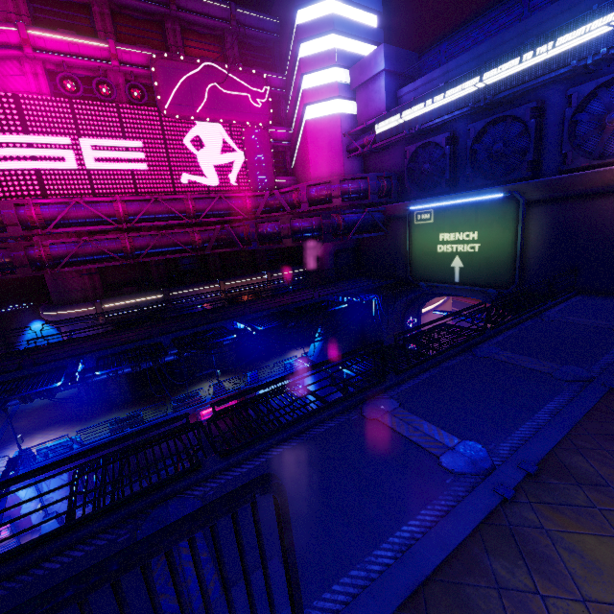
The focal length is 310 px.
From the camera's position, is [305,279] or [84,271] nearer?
[84,271]

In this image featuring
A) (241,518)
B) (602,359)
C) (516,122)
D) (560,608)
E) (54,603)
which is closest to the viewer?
(54,603)

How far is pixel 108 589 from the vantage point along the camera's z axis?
4.29 meters

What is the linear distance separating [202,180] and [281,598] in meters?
28.6

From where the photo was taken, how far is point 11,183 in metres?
20.5

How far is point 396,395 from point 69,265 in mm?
26359

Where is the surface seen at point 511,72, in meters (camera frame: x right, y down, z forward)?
(11.20, -12.82, 16.78)

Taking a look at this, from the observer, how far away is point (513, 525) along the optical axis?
4.46 m

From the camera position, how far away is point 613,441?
579 centimetres

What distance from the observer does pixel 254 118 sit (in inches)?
1112

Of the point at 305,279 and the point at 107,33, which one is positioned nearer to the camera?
the point at 107,33

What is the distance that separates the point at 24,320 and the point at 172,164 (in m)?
24.8

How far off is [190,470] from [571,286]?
61.3 feet

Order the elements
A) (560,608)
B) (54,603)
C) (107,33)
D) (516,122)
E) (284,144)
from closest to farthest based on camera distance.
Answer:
(54,603) → (560,608) → (516,122) → (107,33) → (284,144)

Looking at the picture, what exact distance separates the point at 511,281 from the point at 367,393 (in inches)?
571

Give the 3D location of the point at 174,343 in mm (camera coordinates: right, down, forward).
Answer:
(-6857, 1906, 15844)

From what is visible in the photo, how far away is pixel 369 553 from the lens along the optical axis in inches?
173

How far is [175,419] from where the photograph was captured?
18.9 ft

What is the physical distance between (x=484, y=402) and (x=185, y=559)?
23.1ft

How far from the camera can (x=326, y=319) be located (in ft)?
80.2

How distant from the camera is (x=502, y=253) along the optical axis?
17938 millimetres

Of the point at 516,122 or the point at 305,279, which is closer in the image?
the point at 516,122

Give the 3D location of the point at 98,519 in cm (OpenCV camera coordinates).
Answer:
(-358, 364, 527)
